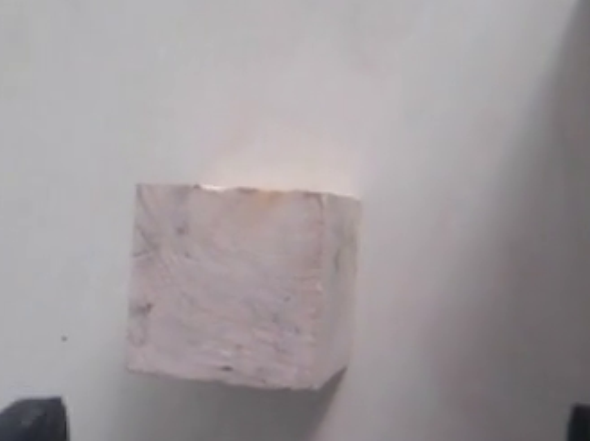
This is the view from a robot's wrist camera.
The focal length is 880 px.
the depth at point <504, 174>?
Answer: 19.8 cm
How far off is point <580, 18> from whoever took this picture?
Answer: 19.5 cm
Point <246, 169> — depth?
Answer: 21.2 cm
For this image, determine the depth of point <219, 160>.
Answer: 21.4 cm
